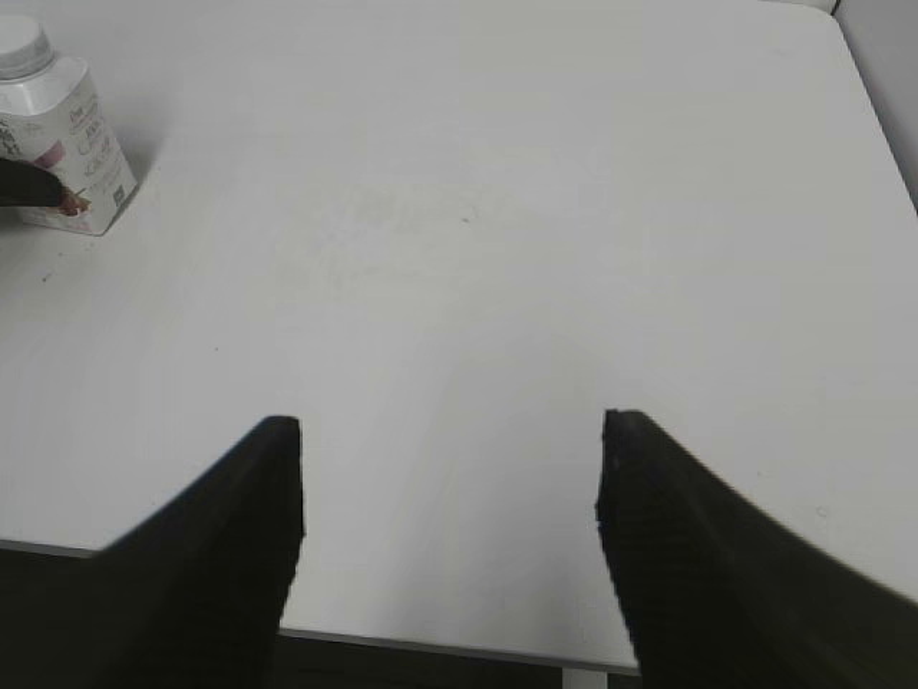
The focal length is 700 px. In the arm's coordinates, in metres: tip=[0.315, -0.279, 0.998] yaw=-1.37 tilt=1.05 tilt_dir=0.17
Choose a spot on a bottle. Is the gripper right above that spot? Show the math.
Bottle: pixel (71, 144)
Going straight down, the gripper lands at: (421, 687)
Gap right in the picture ≈ -0.202 m
Gap up in the picture ≈ 0.269 m
Picture right, in the arm's axes = (cos(yaw), sin(yaw)) = (cos(-1.37), sin(-1.37)) = (0.199, -0.980)
Picture up, in the arm's axes = (-sin(yaw), cos(yaw)) = (0.980, 0.199)
Move = gap right × picture right + gap up × picture up = -0.202 × (0.199, -0.980) + 0.269 × (0.980, 0.199) = (0.223, 0.251) m
Target = tip + move = (0.315, -0.279) + (0.223, 0.251) = (0.538, -0.028) m
Length of the move = √(0.223² + 0.251²) = 0.336 m
Lined up (within 0.02 m)? 0.336 ≥ 0.02, so no
